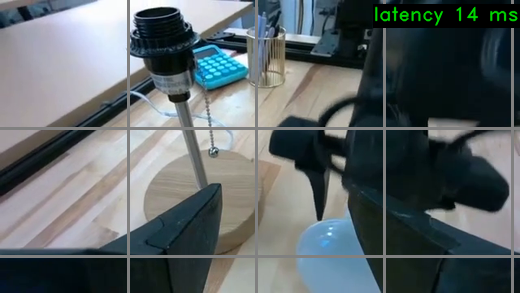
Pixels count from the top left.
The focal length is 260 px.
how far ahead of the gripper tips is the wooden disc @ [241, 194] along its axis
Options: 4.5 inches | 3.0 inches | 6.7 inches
6.7 inches

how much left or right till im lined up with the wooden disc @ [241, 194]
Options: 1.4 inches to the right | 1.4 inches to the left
1.4 inches to the left

